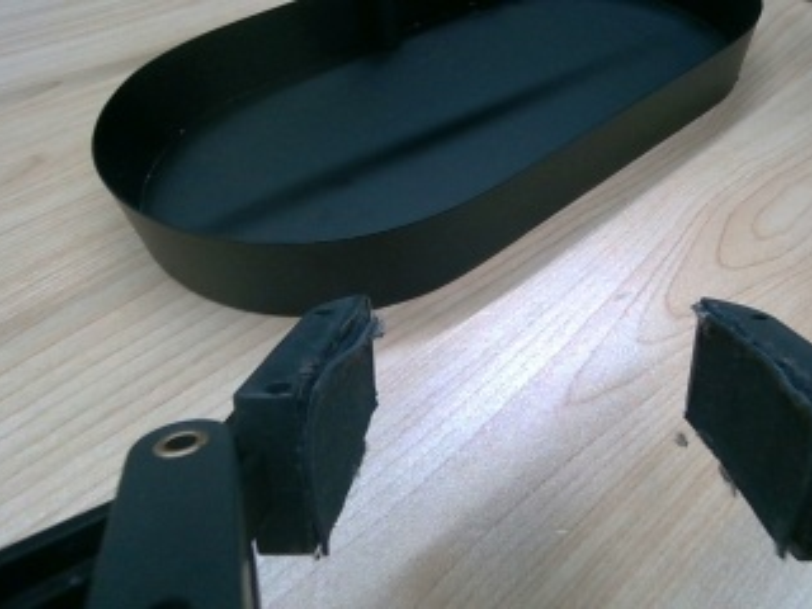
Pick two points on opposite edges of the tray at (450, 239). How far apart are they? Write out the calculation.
Actual span ≈ 18.7 cm
Edges: (95, 157), (635, 157)
Span in pixels = 635 - 95 = 540 px
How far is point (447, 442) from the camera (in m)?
0.14
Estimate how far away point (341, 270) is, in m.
0.15
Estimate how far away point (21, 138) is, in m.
0.23
